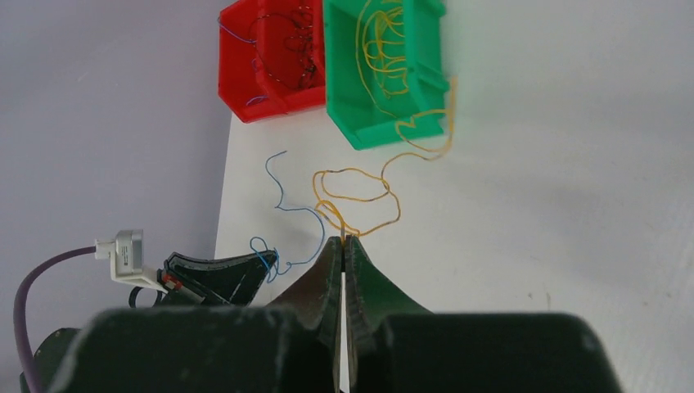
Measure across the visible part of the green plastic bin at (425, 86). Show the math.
Actual size ≈ 13.1 cm
Opposite edges: (326, 75), (441, 71)
Size in pixels = √((441 - 326)² + (75 - 71)²) = 115 px
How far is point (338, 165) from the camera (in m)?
0.507
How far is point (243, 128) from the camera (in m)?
0.669
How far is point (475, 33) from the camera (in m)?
0.377
